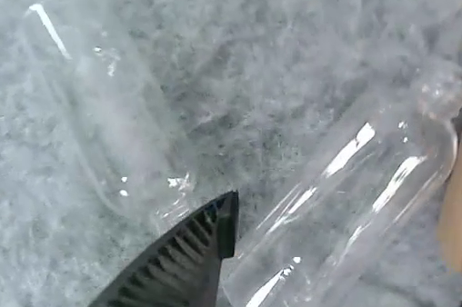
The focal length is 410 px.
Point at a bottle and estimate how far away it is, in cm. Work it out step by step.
Pixel: (386, 156)
Opposite edges: (311, 159), (398, 230)
Size in the image = sqrt((398 - 311)^2 + (230 - 159)^2) = 112 px
Real size: about 4.5 cm
Distance = focal length * real size / size in the image = 410 * 4.5 / 112 = 16.5 cm
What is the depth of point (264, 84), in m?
0.185
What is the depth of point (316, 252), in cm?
17.1
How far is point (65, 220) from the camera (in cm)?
20.4
